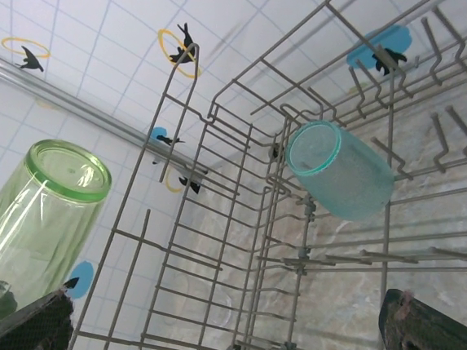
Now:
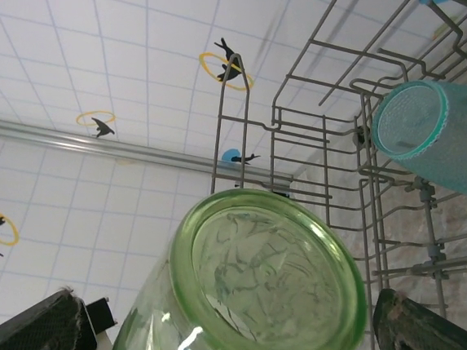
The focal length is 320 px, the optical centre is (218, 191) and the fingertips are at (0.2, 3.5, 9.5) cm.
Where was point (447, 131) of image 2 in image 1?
[334, 164]
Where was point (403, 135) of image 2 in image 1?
[306, 158]
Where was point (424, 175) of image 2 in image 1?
[311, 192]
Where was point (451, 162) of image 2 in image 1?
[331, 187]
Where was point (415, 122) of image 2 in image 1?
[317, 151]
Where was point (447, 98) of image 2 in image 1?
[341, 141]
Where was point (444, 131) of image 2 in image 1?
[333, 163]
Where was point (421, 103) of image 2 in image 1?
[325, 138]
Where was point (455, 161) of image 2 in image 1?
[333, 186]
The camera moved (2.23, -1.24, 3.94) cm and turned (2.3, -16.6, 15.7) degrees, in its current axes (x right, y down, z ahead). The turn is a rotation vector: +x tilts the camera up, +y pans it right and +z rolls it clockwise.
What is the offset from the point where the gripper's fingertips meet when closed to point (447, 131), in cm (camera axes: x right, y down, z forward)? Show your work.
Match in image 1: (334, 164)
Lens distortion: small
With the camera's turn undone = (334, 164) rotated by (-2.3, 16.6, -15.7) degrees = (440, 124)
Shift in x = 440 - 447 = -7 px, too small to triangulate
Depth ≈ 19.1 cm
Right of the camera ≈ 13.9 cm
Down from the camera ≈ -3.6 cm
From the fingertips = (right, down, depth) - fingertips = (13.9, -3.6, 19.1) - (0.2, 3.5, 9.5) = (13.7, -7.1, 9.6) cm
Between the fingers? no
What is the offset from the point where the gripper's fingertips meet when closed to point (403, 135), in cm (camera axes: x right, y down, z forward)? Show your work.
Match in image 1: (306, 158)
Lens distortion: small
With the camera's turn undone = (306, 158) rotated by (-2.3, 16.6, -15.7) degrees = (403, 128)
Shift in y = 128 - 135 = -7 px, too small to triangulate
Depth ≈ 21.3 cm
Right of the camera ≈ 12.5 cm
Down from the camera ≈ -3.7 cm
From the fingertips = (right, down, depth) - fingertips = (12.5, -3.7, 21.3) - (0.2, 3.5, 9.5) = (12.3, -7.2, 11.8) cm
Between the fingers? no
